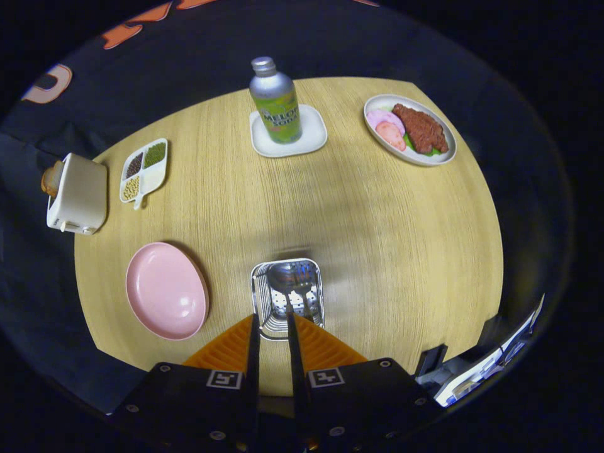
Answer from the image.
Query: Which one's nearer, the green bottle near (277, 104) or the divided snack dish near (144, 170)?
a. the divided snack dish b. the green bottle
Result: b
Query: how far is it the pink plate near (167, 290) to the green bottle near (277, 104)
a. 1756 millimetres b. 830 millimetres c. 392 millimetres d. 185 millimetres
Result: c
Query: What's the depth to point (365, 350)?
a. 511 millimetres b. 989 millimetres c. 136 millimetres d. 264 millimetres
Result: d
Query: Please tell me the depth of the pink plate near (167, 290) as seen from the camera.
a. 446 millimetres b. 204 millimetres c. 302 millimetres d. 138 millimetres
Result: c
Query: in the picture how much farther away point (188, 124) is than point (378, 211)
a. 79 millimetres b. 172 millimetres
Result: a
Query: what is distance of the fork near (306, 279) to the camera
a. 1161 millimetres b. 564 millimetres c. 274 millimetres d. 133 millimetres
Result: c
